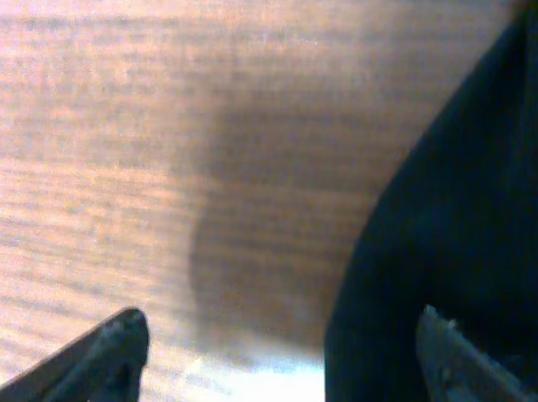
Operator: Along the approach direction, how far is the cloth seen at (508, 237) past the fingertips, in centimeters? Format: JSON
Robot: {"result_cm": 1.0}
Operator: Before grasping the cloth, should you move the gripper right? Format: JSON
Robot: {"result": true}
